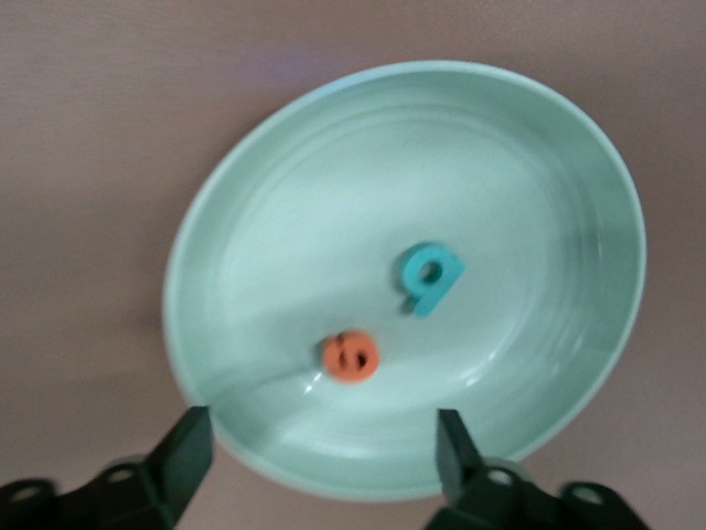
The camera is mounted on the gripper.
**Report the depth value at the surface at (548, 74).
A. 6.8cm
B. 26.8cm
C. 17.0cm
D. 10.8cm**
C.

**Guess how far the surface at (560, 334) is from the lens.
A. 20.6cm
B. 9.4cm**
A.

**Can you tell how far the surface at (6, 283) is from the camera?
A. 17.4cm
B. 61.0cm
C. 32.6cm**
A.

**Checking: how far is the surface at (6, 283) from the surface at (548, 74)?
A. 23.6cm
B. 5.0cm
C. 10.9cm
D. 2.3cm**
A.

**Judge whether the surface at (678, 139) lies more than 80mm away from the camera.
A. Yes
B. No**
A.

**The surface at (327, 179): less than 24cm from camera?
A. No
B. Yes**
B.

